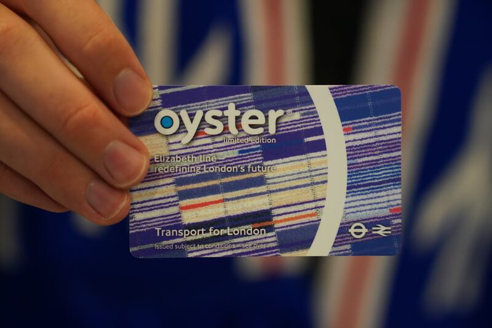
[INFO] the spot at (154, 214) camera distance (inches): 7.5
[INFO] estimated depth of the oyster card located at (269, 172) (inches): 7.5
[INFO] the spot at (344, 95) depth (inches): 7.5
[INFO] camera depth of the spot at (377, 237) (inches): 7.6
